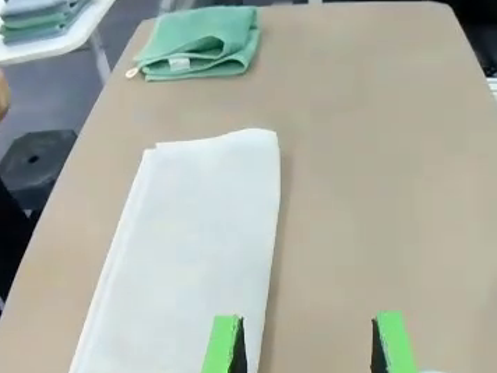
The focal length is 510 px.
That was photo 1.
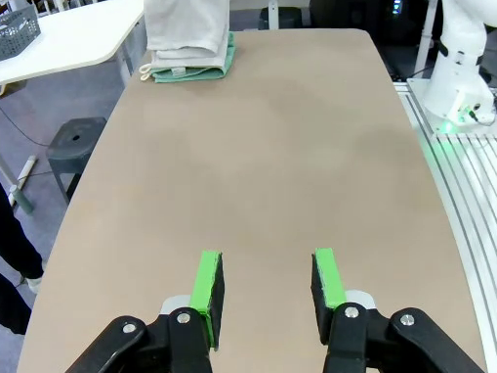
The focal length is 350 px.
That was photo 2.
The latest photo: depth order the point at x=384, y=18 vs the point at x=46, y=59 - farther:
The point at x=384, y=18
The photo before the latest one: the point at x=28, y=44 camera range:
100.8 cm
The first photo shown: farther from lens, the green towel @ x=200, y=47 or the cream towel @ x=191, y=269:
The green towel
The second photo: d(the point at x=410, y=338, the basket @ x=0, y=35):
150.6 cm
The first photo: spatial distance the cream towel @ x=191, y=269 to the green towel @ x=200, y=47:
40.5 cm
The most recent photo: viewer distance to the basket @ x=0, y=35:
103.3 cm
